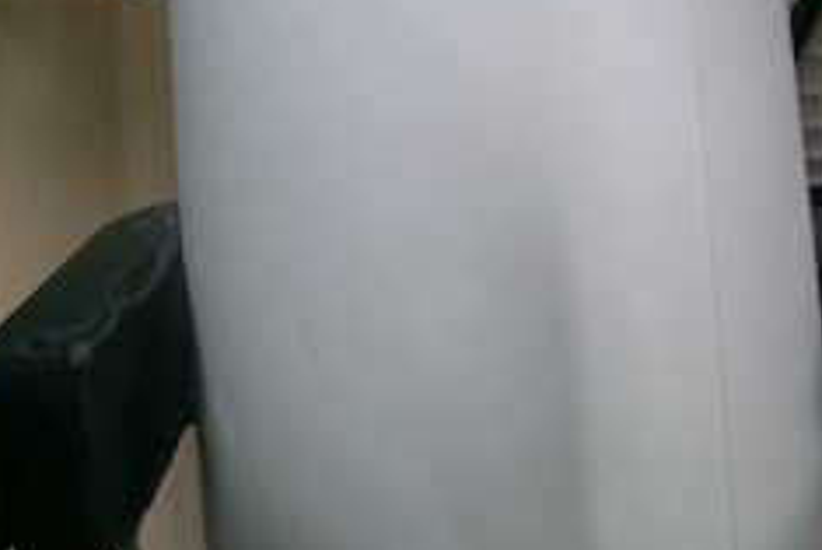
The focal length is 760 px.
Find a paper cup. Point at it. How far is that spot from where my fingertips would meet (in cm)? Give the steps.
Where the fingertips would meet: pixel (474, 250), depth ≈ 11.2 cm
Paper cup: pixel (480, 222), depth ≈ 6.4 cm
Forward = object depth - fingertip depth = 6.4 - 11.2 = -4.8 cm
Right of the fingertips ≈ -0.3 cm
Down from the fingertips ≈ -0.5 cm
Distance = sqrt(forward^2 + right^2 + down^2) = sqrt((-4.8)^2 + (-0.3)^2 + (-0.5)^2) = 4.8 cm
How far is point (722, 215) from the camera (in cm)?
6.6
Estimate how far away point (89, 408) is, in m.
0.07
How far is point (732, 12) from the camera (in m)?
0.07
